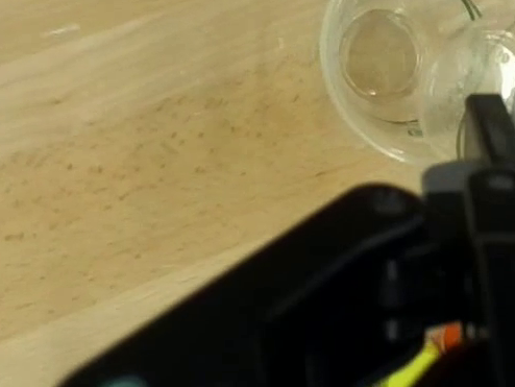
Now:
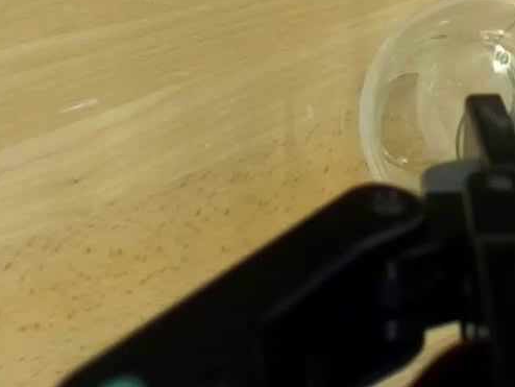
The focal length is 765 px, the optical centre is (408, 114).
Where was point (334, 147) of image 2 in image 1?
[303, 78]
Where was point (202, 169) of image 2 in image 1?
[177, 94]
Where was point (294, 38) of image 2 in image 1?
out of view
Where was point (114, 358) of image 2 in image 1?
on the gripper
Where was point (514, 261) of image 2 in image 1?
on the gripper
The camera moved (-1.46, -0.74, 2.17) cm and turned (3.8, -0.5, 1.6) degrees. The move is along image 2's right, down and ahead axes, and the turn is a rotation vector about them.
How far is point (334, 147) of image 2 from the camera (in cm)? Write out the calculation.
In image 1: (303, 78)
Lens distortion: small
With the camera's turn undone = (303, 78) rotated by (-3.8, 0.5, -1.6) degrees = (310, 132)
Parallax in x = 310 - 334 = -24 px
Pixels from centre = 310 - 408 = -98 px
Depth = (focal length * move right - pixels from centre * move ahead) / parallax = (765 * (-1.46) - (-98) * 2.17) / (-24) = (-1116.9 - (-212.66)) / (-24) = -904.24 / (-24) = 37.7 cm
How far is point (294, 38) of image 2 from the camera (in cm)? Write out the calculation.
In image 1: out of view, so can't triangulate
Estimated depth ≈ 38.2 cm
